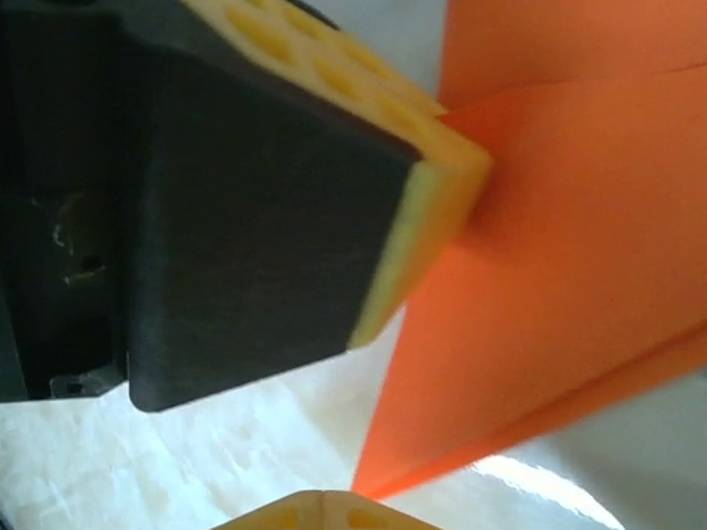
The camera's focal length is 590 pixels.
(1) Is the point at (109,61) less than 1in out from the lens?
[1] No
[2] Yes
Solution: 1
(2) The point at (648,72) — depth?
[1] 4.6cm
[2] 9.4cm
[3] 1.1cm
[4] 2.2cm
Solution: 2
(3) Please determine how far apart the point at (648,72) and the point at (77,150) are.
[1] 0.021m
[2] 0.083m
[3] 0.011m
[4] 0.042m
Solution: 2
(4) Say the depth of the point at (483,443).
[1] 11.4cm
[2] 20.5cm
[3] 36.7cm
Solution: 1
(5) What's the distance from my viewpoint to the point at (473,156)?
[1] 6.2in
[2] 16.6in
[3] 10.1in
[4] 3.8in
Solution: 4
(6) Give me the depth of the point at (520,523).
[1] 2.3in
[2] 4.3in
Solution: 2
